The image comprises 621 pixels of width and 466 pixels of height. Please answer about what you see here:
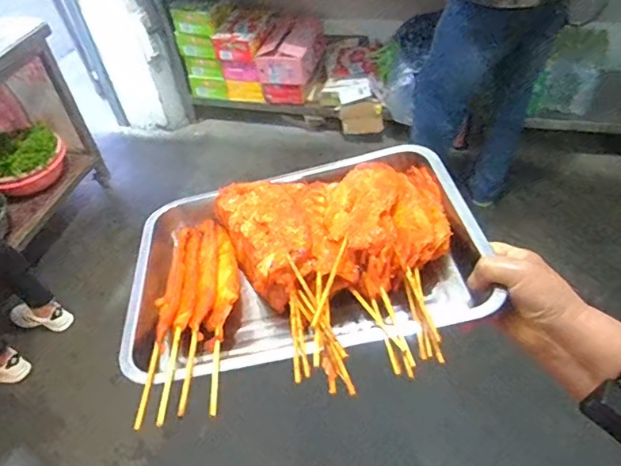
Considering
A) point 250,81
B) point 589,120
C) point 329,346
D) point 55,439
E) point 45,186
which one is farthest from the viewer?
point 250,81

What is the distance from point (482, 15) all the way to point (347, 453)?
57.86 inches

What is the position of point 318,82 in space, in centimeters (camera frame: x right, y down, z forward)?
(4.4, -79.9, 260.5)

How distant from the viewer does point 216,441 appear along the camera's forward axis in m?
1.450

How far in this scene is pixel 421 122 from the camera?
227.1cm

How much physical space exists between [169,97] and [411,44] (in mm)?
1318

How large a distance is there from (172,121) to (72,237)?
3.151ft

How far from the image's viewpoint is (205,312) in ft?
1.511

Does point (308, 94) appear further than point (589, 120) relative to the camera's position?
Yes

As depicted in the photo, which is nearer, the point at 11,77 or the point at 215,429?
the point at 215,429

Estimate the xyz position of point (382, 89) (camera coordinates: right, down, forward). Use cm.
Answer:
(35.2, -70.2, 240.5)

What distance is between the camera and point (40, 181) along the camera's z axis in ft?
6.699

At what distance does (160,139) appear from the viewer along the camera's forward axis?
2744 millimetres

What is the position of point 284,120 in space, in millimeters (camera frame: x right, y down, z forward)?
(-141, -618, 2683)

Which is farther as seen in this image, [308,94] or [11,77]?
[308,94]

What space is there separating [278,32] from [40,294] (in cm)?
170.6

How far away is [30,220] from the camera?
77.12 inches

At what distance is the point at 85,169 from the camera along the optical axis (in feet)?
7.664

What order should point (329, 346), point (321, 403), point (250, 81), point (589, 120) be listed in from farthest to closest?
point (250, 81) → point (589, 120) → point (321, 403) → point (329, 346)

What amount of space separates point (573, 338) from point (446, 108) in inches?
74.32

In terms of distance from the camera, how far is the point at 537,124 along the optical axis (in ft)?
7.606

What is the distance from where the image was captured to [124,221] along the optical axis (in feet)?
7.919

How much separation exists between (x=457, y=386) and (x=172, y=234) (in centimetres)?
105.6
